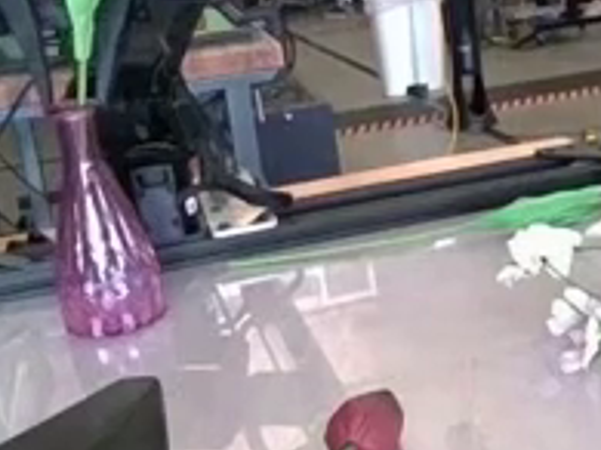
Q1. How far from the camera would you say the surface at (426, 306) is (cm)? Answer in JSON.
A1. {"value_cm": 63.3}

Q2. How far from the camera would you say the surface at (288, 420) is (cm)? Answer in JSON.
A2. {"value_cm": 51.2}

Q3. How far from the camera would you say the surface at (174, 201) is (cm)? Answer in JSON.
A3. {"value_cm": 75.6}

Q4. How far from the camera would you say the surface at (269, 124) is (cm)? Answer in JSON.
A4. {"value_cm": 274.1}

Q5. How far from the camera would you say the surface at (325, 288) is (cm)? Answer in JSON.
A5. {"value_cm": 69.0}

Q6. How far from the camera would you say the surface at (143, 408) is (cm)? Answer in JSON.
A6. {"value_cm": 9.7}

